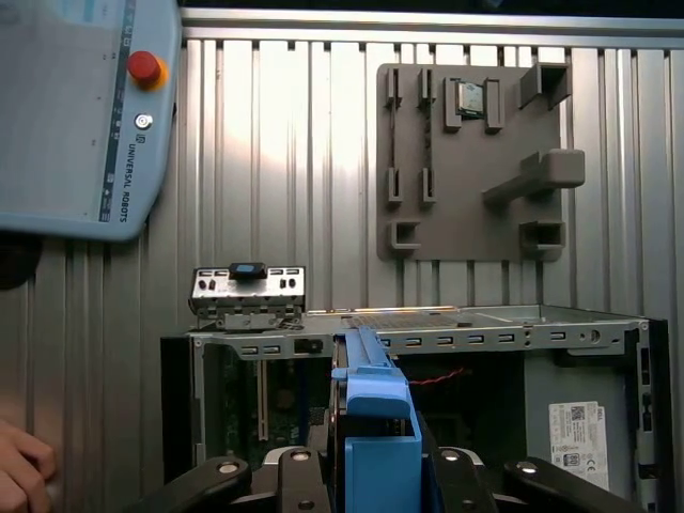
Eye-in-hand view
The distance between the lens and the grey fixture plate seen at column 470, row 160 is 47 cm.
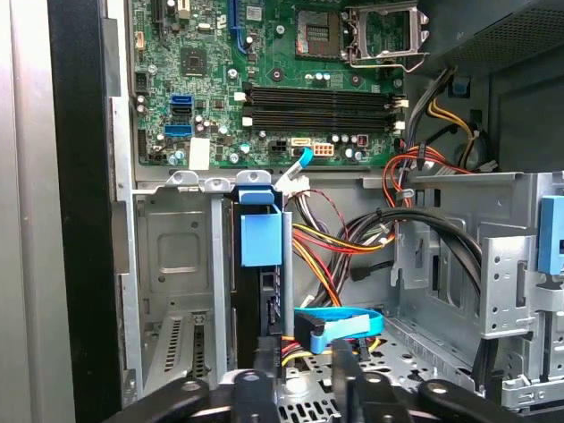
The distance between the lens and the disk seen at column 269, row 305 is 19 cm.
